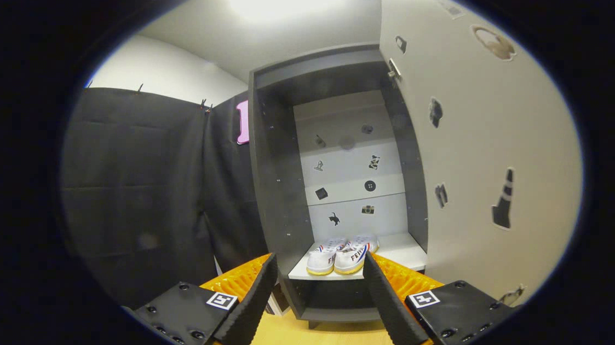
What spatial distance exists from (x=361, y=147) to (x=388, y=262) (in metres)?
0.535

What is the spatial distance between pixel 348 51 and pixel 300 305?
81.5cm

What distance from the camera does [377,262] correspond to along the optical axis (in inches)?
4.40

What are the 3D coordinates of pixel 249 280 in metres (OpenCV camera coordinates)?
(-0.041, 0.080, 0.094)

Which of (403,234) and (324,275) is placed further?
(403,234)

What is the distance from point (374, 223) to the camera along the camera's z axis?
562 mm

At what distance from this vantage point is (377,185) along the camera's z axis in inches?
22.50

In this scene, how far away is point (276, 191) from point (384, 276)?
372 mm

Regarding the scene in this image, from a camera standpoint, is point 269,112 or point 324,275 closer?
point 324,275

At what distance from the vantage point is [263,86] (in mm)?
422

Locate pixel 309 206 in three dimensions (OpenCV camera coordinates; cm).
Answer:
(0.5, 14.0, 63.7)

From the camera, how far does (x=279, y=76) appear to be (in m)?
0.410

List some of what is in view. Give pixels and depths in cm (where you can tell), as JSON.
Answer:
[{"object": "shoes", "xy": [342, 256], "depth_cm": 35.7}, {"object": "flat black block", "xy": [182, 315]}, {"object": "small square black-and-white marker", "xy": [222, 300], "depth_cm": 5.9}]

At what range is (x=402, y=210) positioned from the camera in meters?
0.535

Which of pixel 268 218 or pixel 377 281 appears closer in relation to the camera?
pixel 377 281

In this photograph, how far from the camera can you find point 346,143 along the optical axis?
61.6 centimetres

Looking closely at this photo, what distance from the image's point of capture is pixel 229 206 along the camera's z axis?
90.2 centimetres

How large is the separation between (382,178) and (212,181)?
89.1cm
